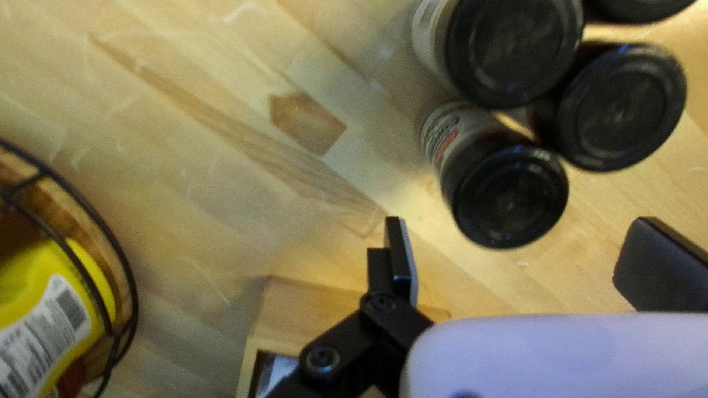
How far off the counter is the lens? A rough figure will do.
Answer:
The camera is 0.24 m above the counter.
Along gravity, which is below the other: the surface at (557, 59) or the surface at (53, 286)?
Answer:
Of the surface at (557, 59) and the surface at (53, 286), the surface at (53, 286) is lower.
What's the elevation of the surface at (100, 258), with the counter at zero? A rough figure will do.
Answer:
Measured up from the counter, the surface at (100, 258) is at 0.03 m.
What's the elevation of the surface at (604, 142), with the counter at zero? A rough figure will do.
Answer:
The surface at (604, 142) is 0.11 m above the counter.
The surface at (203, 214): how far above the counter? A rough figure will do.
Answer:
Measured up from the counter, the surface at (203, 214) is at 0.00 m.
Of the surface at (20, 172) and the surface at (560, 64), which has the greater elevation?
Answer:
Of the surface at (20, 172) and the surface at (560, 64), the surface at (560, 64) is higher.
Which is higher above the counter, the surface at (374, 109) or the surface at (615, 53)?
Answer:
The one that's higher is the surface at (615, 53).
